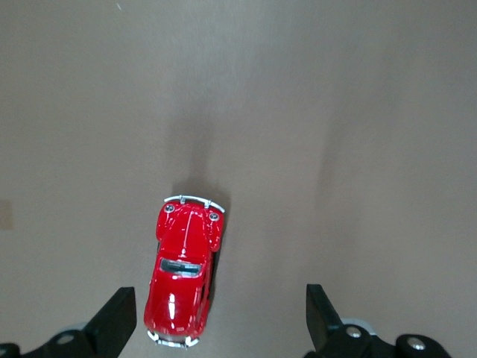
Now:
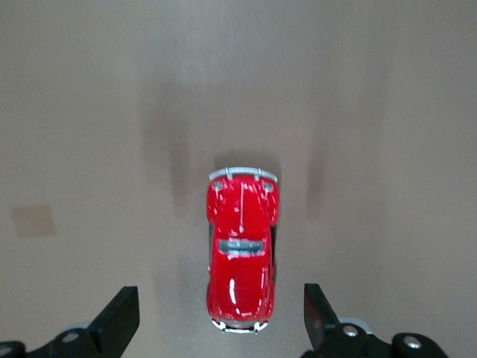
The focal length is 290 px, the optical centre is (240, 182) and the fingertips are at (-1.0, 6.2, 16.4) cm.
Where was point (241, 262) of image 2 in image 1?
[178, 280]
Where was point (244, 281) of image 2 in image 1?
[180, 298]
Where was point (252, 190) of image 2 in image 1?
[199, 217]
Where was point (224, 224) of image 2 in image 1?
[169, 243]
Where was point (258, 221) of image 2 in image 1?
[199, 245]
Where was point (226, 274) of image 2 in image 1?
[163, 289]
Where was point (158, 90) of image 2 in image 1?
[131, 115]
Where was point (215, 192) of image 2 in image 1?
[166, 213]
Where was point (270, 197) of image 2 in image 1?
[214, 225]
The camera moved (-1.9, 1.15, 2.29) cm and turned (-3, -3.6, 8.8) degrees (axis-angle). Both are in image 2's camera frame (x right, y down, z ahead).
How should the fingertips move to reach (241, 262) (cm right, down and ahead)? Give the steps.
In image 1: (178, 280)
Lens distortion: small
With the camera's turn undone = (178, 280) rotated by (3, 3.6, -8.8) degrees = (212, 269)
Disparity in x = 212 − 241 = -29 px
Pixels from centre = 212 − 240 = -28 px
Depth = (focal length × move right − pixels from centre × move ahead) ÷ disparity = (290 × (-1.9) − (-28) × 2.29) ÷ (-29) = (-551 − (-64.12)) ÷ (-29) = -486.88 ÷ (-29) = 16.8 cm
Right of the camera = (x − centre x) × depth ÷ focal length = (241 − 240) × 16.8 ÷ 290 = 0.1 cm
Down from the camera = (y − centre y) × depth ÷ focal length = (262 − 182) × 16.8 ÷ 290 = 4.6 cm
From the fingertips = (right, down, depth) − fingertips = (0.1, 4.6, 16.8) − (-1.0, 6.2, 16.4) = (1.1, -1.6, 0.4) cm
Between the fingers? maybe
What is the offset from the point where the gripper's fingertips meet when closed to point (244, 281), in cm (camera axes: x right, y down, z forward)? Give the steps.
In image 1: (180, 298)
Lens distortion: small
With the camera's turn undone = (180, 298) rotated by (3, 3.6, -8.8) degrees = (216, 286)
Disparity in x = 216 − 244 = -28 px
Pixels from centre = 216 − 240 = -24 px
Depth = (focal length × move right − pixels from centre × move ahead) ÷ disparity = (290 × (-1.9) − (-24) × 2.29) ÷ (-28) = (-551 − (-54.96)) ÷ (-28) = -496.04 ÷ (-28) = 17.7 cm
Right of the camera = (x − centre x) × depth ÷ focal length = (244 − 240) × 17.7 ÷ 290 = 0.2 cm
Down from the camera = (y − centre y) × depth ÷ focal length = (281 − 182) × 17.7 ÷ 290 = 6.0 cm
From the fingertips = (right, down, depth) − fingertips = (0.2, 6.0, 17.7) − (-1.0, 6.2, 16.4) = (1.2, -0.2, 1.3) cm
Between the fingers? maybe
